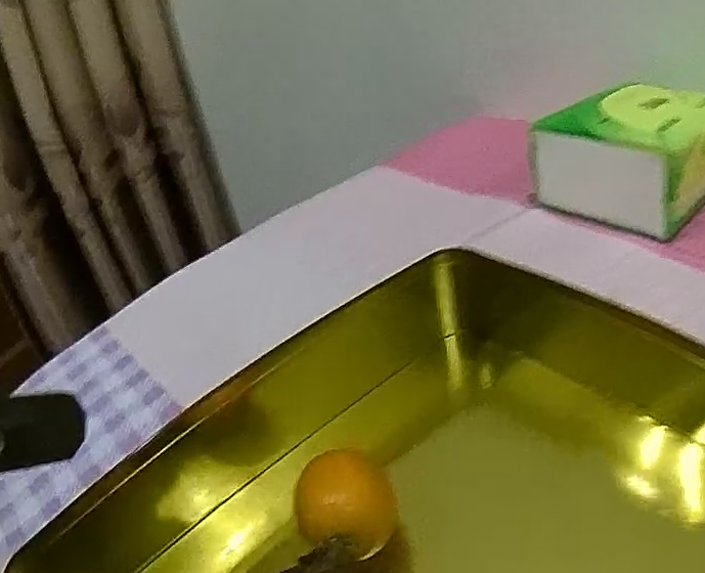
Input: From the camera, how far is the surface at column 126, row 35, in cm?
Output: 99.5
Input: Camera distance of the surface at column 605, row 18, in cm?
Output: 44.1
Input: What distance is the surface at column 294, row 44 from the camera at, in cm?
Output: 78.2
